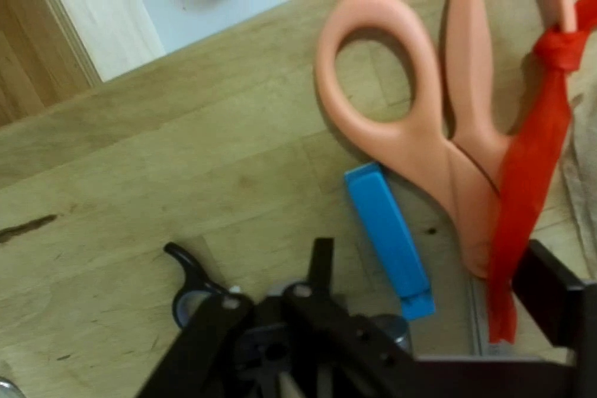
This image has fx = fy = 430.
The length of the blue clip at x=388, y=231 is about 6.5 centimeters.
Measured across, the blue clip at x=388, y=231 comes to 1.5 centimeters.
